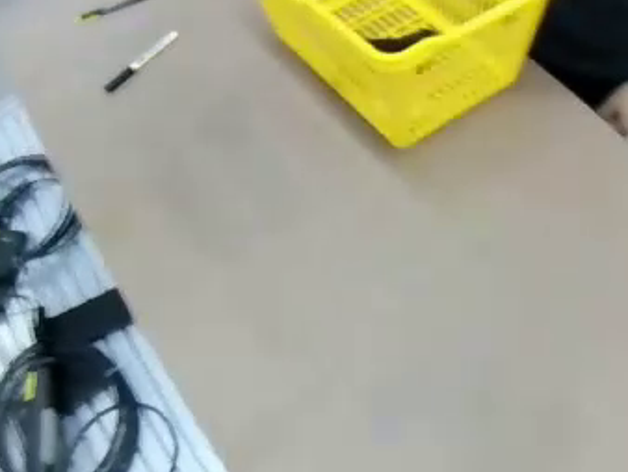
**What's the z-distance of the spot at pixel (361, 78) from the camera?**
716 mm

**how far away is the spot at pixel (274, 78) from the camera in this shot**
885 mm

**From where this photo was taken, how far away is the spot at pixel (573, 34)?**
950 mm

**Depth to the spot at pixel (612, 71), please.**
968 mm

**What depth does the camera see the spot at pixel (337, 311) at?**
699 mm

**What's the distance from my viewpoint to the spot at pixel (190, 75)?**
913 mm

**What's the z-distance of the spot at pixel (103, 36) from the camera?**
994 mm

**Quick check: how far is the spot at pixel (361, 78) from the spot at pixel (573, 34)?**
437 mm

